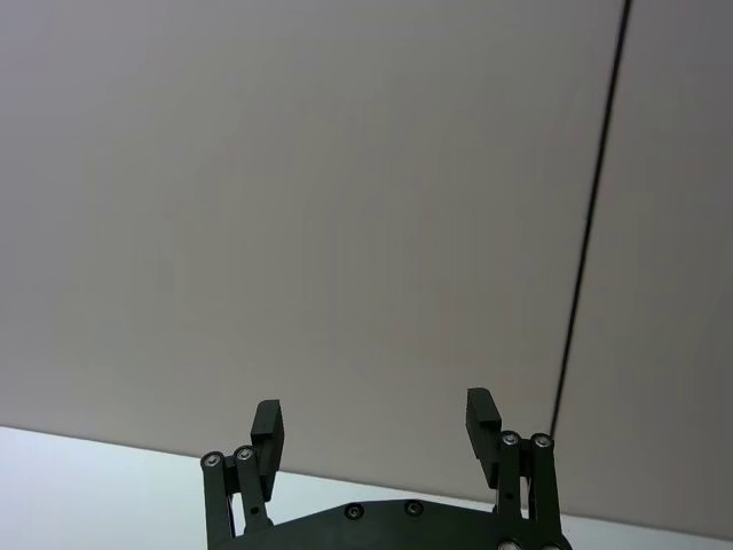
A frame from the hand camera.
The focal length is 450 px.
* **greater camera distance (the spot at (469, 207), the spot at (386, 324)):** The spot at (386, 324)
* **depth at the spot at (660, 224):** 28.9 cm
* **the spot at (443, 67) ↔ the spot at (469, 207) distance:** 9.3 cm
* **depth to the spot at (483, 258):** 32.9 cm
